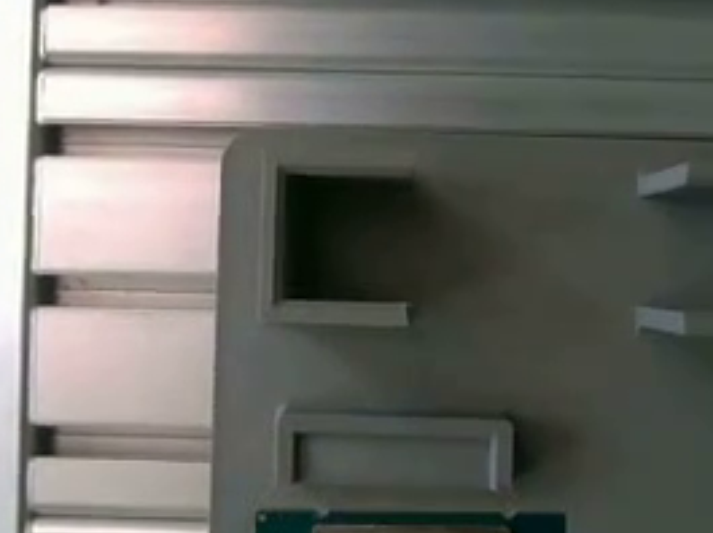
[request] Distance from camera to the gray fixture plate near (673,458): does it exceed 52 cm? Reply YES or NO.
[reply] NO
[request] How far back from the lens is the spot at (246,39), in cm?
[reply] roughly 28.2 cm
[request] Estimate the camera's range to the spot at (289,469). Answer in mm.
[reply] roughly 265 mm
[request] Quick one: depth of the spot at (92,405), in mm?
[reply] roughly 283 mm
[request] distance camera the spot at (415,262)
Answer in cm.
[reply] roughly 27.5 cm
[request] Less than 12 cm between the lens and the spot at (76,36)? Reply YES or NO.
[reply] NO
